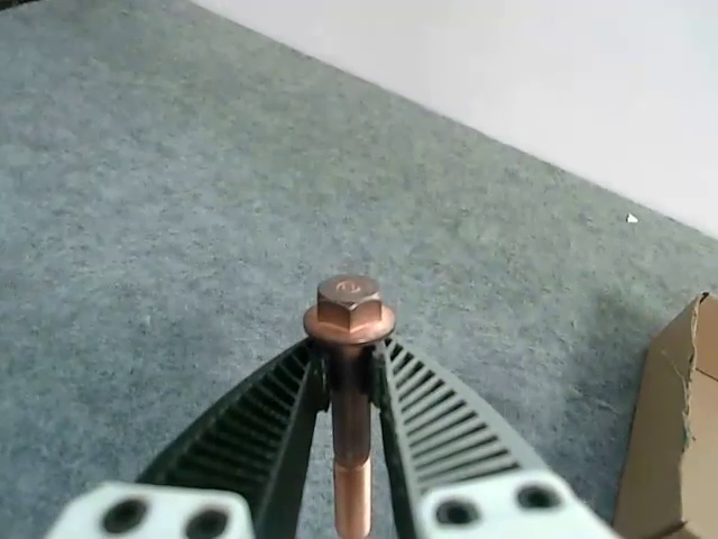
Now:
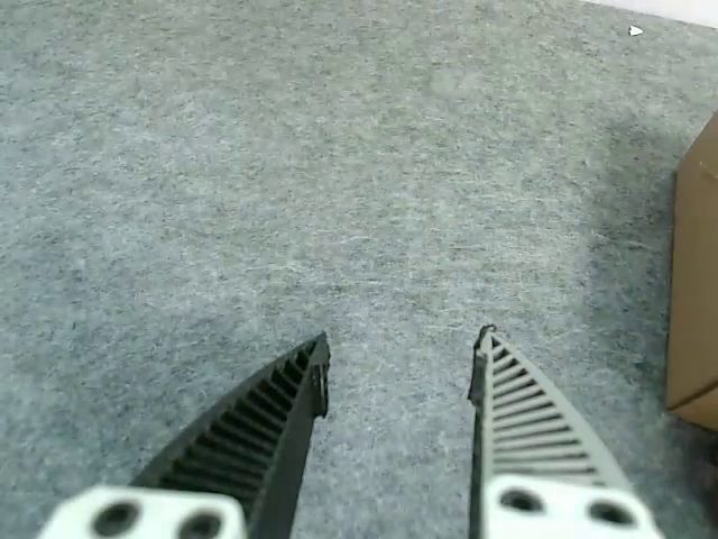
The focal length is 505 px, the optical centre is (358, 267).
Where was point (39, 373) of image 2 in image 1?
[96, 407]
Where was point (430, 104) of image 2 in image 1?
[454, 245]
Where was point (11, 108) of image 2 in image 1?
[113, 173]
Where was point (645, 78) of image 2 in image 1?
[634, 261]
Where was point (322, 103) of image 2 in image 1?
[367, 225]
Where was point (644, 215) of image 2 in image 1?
[615, 380]
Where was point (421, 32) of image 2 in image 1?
[456, 181]
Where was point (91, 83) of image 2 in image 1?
[180, 165]
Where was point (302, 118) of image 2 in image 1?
[348, 234]
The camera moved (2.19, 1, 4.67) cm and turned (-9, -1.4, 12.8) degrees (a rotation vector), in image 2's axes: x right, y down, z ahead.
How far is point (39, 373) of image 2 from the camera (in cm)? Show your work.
In image 1: (96, 407)
Lens distortion: small
Corrected for the turn = (96, 407) rotated by (9, 1.4, -12.8) degrees = (148, 374)
Disparity in x = 148 - 39 = 109 px
Pixels from centre = 148 - 358 = -210 px
Depth = (focal length * move right - pixels from centre * move ahead) / disparity = (505 * 2.19 - (-210) * 4.67) / 109 = (1105.95 - (-980.7)) / 109 = 2086.65 / 109 = 19.1 cm
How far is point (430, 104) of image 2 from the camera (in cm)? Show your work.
In image 1: (454, 245)
Lens distortion: small
Corrected for the turn = (454, 245) rotated by (9, 1.4, -12.8) degrees = (453, 142)
Disparity in y = 142 - 104 = 38 px
Pixels from centre = 142 - 267 = -125 px
Depth = (focal length * move down - pixels from centre * move ahead) / disparity = (505 * 1 - (-125) * 4.67) / 38 = (505 - (-583.75)) / 38 = 1088.75 / 38 = 28.7 cm
